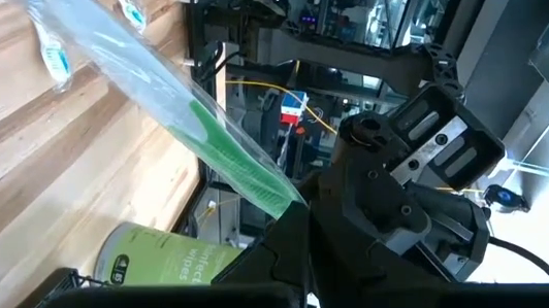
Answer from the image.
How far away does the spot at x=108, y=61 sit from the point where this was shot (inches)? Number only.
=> 4.3
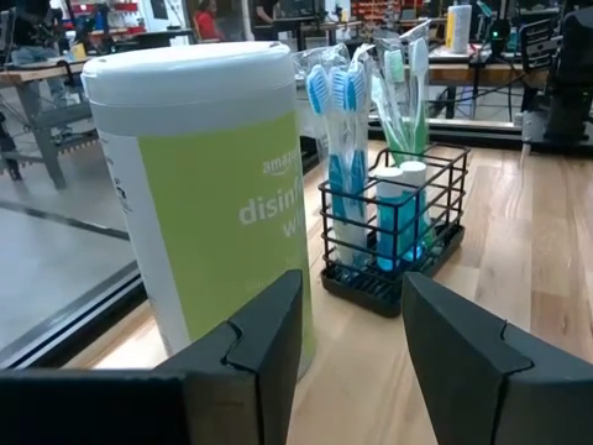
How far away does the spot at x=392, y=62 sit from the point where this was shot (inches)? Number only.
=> 14.4
